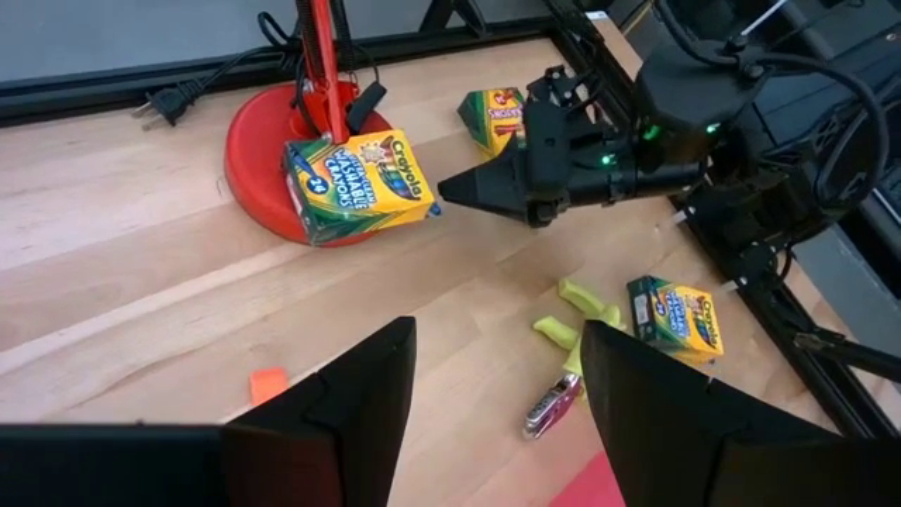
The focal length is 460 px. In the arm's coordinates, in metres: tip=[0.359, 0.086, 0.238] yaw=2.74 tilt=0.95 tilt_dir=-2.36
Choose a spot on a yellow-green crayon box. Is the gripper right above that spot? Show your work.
Yellow-green crayon box: pixel (673, 311)
Going straight down, the gripper lands at: (299, 448)
Gap right in the image ≈ 0.355 m
Gap up in the image ≈ 0.147 m
Image right, in the arm's axes = (cos(yaw), sin(yaw)) = (cos(2.74), sin(2.74)) = (-0.920, 0.391)
Image up, in the arm's axes = (-sin(yaw), cos(yaw)) = (-0.391, -0.920)
Move = gap right × image right + gap up × image up = 0.355 × (-0.920, 0.391) + 0.147 × (-0.391, -0.920) = (-0.384, 0.004) m
Target = tip + move = (0.359, 0.086) + (-0.384, 0.004) = (-0.025, 0.090) m
Distance to move = √((-0.384)² + 0.004²) = 0.384 m
Lined up (within 0.02 m)? 0.384 ≥ 0.02, so no
